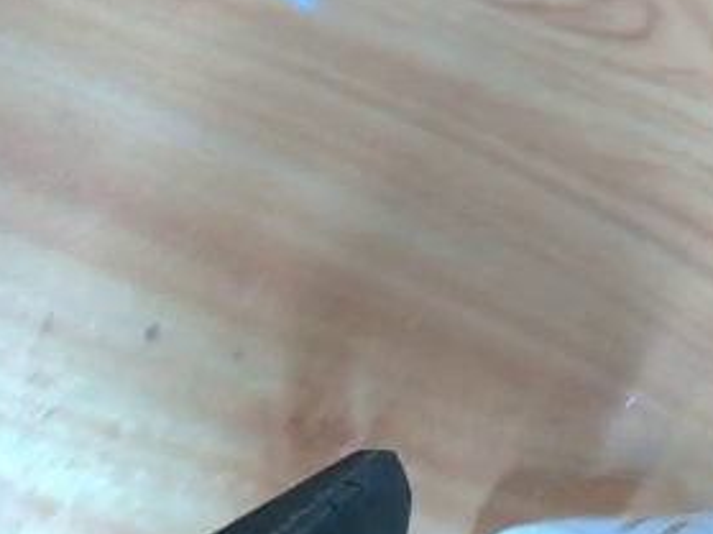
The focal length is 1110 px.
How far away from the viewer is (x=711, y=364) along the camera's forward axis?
206 mm

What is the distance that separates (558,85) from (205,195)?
63 mm

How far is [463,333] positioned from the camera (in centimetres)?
20.2

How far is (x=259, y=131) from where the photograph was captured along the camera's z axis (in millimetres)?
198

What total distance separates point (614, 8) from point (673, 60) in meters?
0.014

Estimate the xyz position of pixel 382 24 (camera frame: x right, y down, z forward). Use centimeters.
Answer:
(0.5, -4.1, 19.9)

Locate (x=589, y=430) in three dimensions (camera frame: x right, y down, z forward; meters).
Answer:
(0.043, 0.030, 0.205)

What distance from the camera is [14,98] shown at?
0.195 metres

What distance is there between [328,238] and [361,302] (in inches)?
0.48

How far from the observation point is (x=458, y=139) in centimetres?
20.1

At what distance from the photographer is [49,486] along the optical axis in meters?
0.198

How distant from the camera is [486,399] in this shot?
0.667ft

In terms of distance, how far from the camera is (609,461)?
205 millimetres

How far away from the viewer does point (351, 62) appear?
19.9 centimetres

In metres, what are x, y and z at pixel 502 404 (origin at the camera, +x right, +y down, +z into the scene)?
(0.026, 0.025, 0.203)

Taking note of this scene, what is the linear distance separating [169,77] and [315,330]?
0.153 ft

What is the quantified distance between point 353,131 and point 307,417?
1.97 inches
